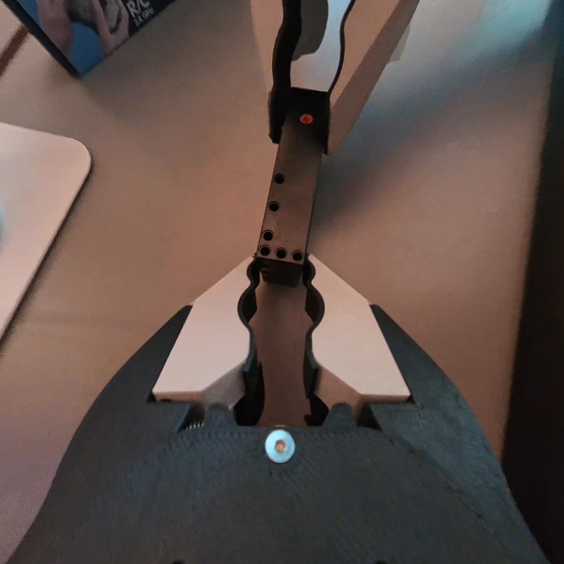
> How far from the camera would you say the spot at pixel (238,205) is?
A) 36.3 centimetres B) 9.8 centimetres C) 18.8 centimetres
C
> Give the depth of the spot at pixel (156,114) relative to the camera.
A) 11.1 centimetres B) 21.5 centimetres
B
> From the camera's point of view, which is nearer: the spot at pixel (110,365) or the spot at pixel (397,474)?
A) the spot at pixel (110,365) B) the spot at pixel (397,474)
B
> What's the distance from my viewpoint to the spot at pixel (476,32)?
A) 34.0 centimetres B) 20.3 centimetres C) 12.1 centimetres D) 57.2 centimetres
B
> Calculate the distance from the spot at pixel (25,271) to the spot at pixel (397,474).
A) 27.0 centimetres B) 42.9 centimetres
A
> Which of the spot at pixel (25,271) or the spot at pixel (30,559) is the shorter distance from the camera?
A) the spot at pixel (25,271) B) the spot at pixel (30,559)
B
> how far is it the spot at pixel (30,559) to the spot at pixel (156,114)
A) 27.5 centimetres B) 50.3 centimetres C) 91.8 centimetres
A
